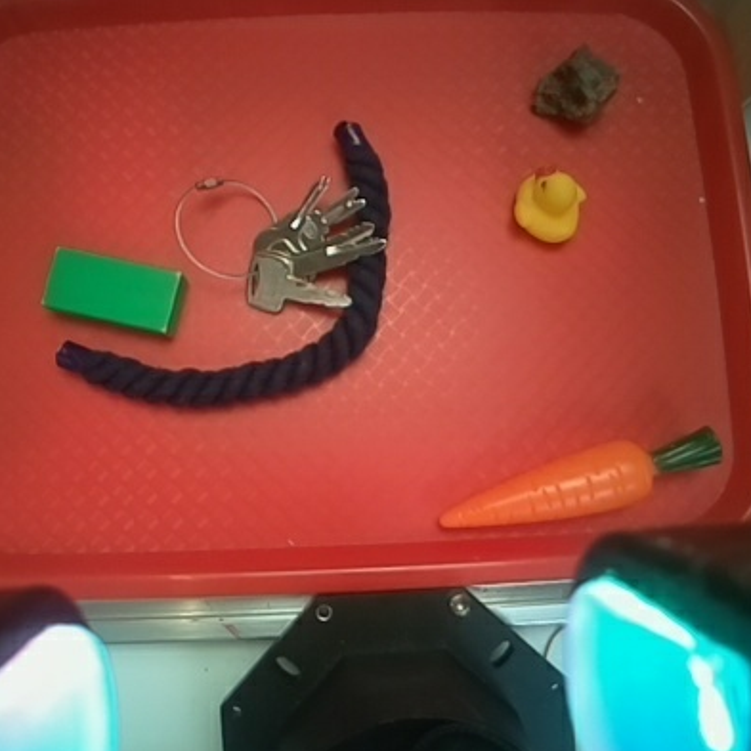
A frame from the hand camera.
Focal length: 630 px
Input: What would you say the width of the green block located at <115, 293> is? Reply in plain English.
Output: The green block located at <115, 293> has a width of 3.0 cm.
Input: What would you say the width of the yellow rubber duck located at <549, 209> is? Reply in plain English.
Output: The yellow rubber duck located at <549, 209> has a width of 3.2 cm.
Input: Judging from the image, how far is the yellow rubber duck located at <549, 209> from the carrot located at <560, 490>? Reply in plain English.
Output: The distance separating the yellow rubber duck located at <549, 209> and the carrot located at <560, 490> is roughly 13.0 cm.
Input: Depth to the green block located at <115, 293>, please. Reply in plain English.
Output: The green block located at <115, 293> sits 28.9 cm from the camera.
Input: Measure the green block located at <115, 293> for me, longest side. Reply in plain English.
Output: Tip to tip, the green block located at <115, 293> measures about 6.4 cm.
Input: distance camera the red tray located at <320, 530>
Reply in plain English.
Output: Measured from the camera, the red tray located at <320, 530> is 29.3 cm away.
